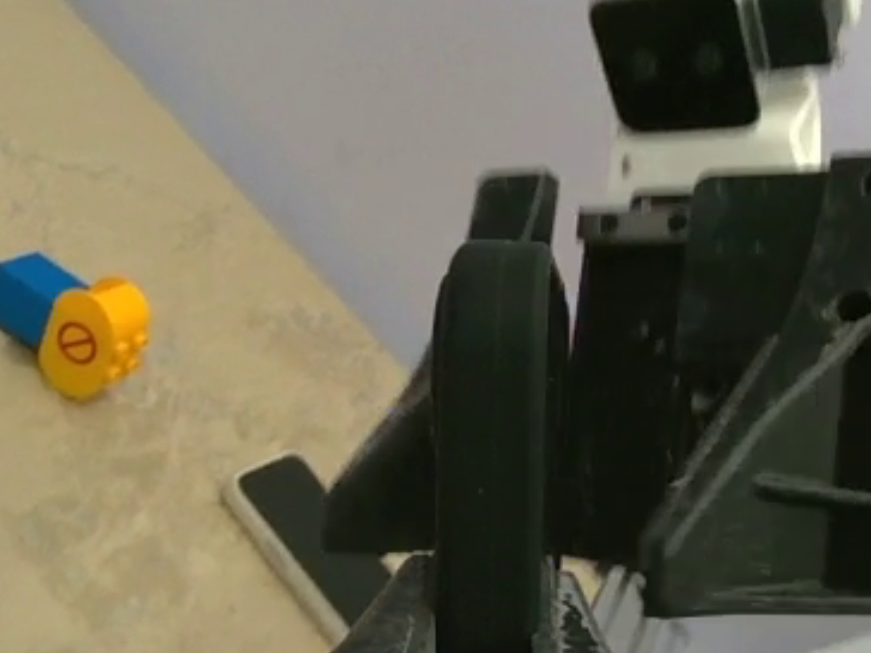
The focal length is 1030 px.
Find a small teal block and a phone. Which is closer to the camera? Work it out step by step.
Small teal block: pixel (27, 281), depth ≈ 53.9 cm
Phone: pixel (273, 496), depth ≈ 61.5 cm
Compare the depths: 53.9 < 61.5
Closer: small teal block
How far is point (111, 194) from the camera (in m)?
0.695
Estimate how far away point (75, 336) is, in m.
0.539
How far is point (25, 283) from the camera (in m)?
0.538
